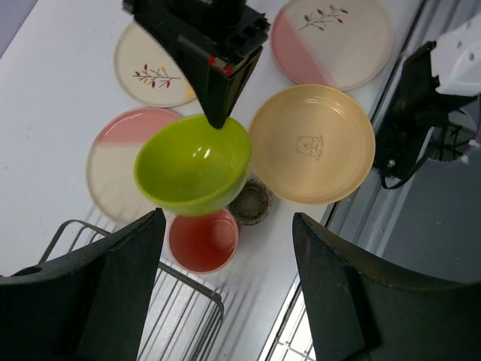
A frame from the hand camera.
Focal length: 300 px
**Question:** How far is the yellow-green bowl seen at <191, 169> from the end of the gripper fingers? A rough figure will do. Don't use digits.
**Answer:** eighteen centimetres

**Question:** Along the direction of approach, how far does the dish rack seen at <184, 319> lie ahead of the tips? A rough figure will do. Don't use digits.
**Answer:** four centimetres

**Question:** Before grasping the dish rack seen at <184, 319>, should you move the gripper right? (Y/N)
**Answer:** N

